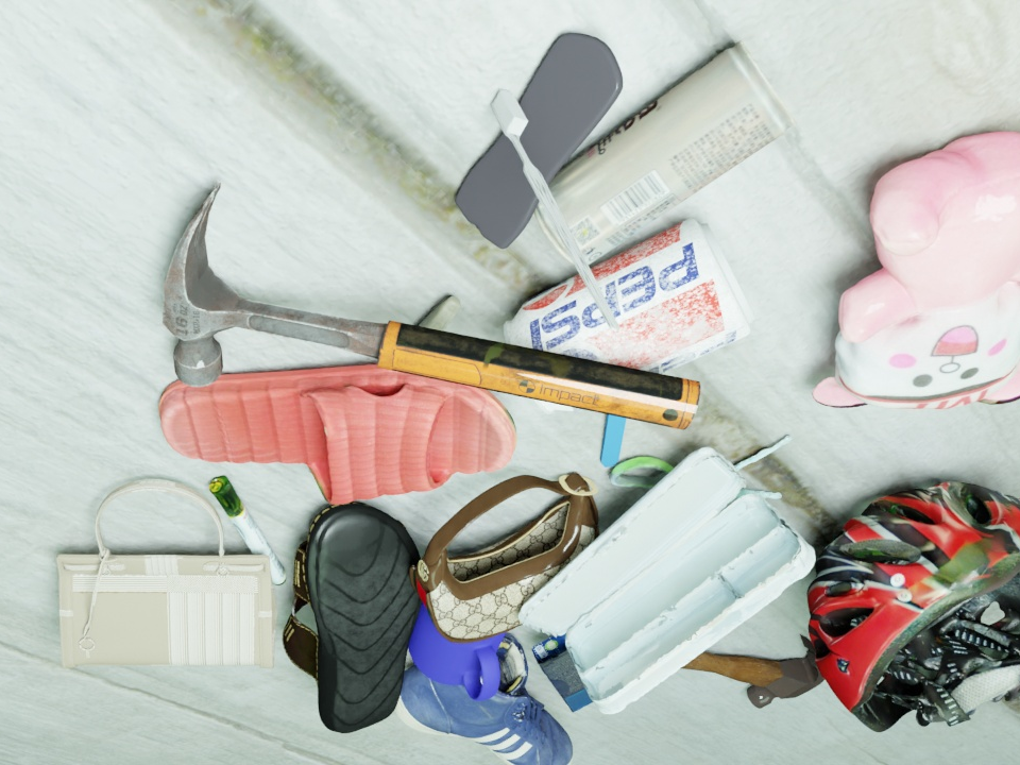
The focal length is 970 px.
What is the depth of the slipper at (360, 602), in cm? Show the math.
Opposite edges: (367, 504), (334, 731)
Actual size across the line of sight ~ 19.8 cm
Size in the image = sqrt((367 - 334)**2 + (731 - 504)**2) = 229 px
Depth = focal length * actual size / size in the image = 970 * 19.8 / 229 = 83.9 cm
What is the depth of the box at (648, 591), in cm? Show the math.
Opposite edges: (535, 631), (790, 436)
Actual size across the line of sight ~ 24.9 cm
Size in the image = sqrt((790 - 535)**2 + (631 - 436)**2) = 321 px
Depth = focal length * actual size / size in the image = 970 * 24.9 / 321 = 75.2 cm
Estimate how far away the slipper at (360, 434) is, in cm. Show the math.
Opposite edges: (171, 445), (513, 423)
Actual size across the line of sight ~ 23.3 cm
Size in the image = sqrt((513 - 171)**2 + (445 - 423)**2) = 343 px
Depth = focal length * actual size / size in the image = 970 * 23.3 / 343 = 65.9 cm
